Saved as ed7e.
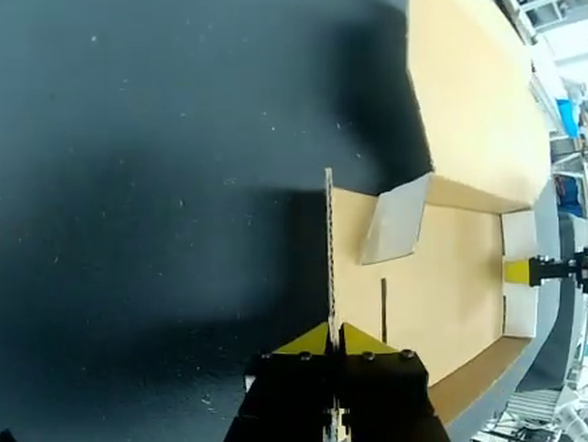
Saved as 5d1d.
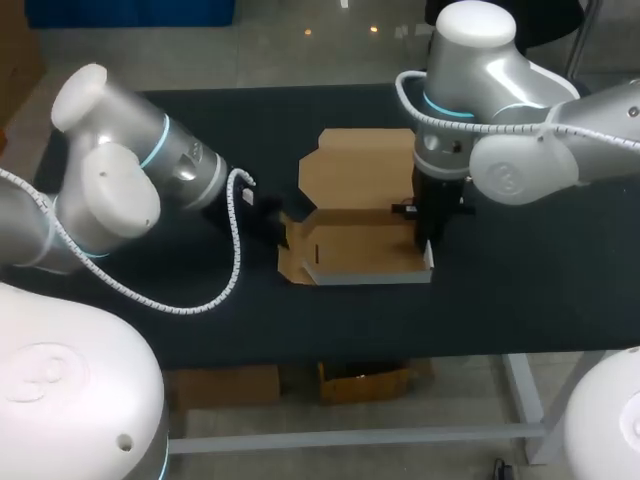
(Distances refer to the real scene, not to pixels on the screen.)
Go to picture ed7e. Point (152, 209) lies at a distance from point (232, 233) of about thirty-five millimetres.
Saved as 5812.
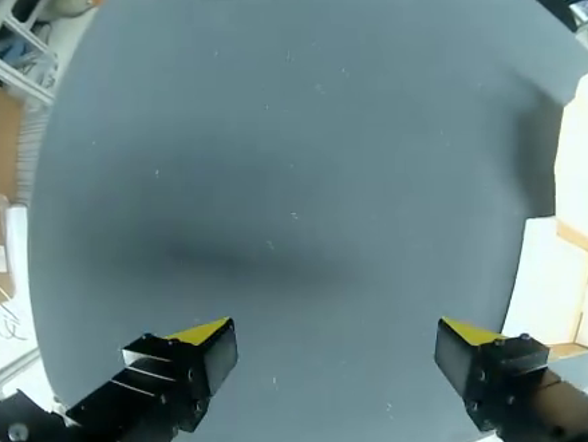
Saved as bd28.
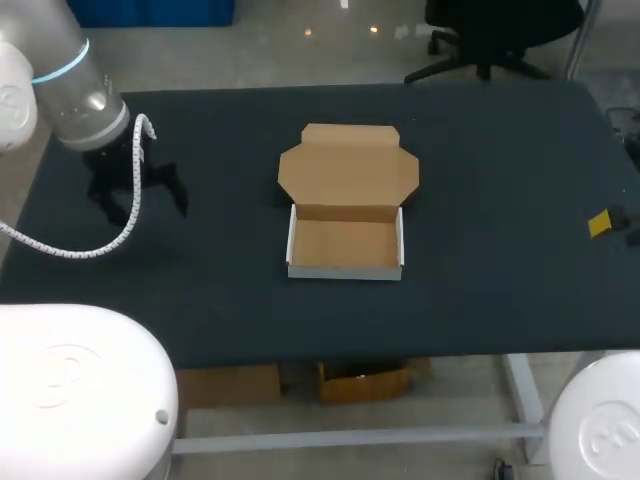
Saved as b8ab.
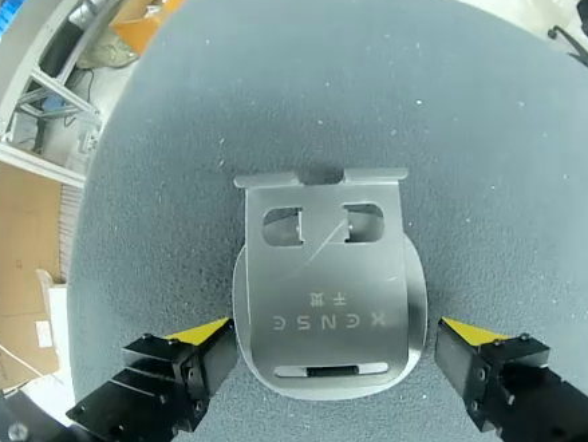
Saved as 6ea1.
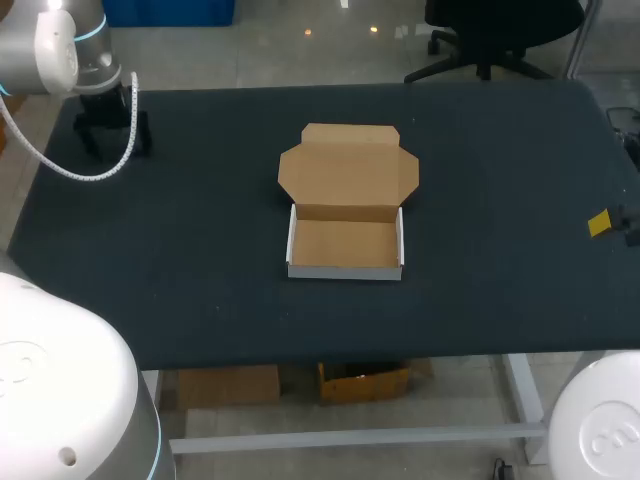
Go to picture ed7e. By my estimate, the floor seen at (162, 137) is one hundred five millimetres from the camera.
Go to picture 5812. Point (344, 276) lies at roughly two hundred eight millimetres from the camera.
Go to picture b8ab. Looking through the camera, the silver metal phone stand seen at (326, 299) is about ninety-nine millimetres away.
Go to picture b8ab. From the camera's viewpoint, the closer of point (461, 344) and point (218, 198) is point (461, 344).
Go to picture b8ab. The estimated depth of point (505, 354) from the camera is fifty-five millimetres.
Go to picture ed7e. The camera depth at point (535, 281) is one hundred ninety-two millimetres.
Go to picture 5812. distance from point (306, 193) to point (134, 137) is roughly one hundred fifty millimetres
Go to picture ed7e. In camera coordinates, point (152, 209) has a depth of one hundred one millimetres.
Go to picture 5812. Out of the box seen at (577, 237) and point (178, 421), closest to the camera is point (178, 421).
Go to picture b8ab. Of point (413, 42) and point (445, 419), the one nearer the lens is point (445, 419).
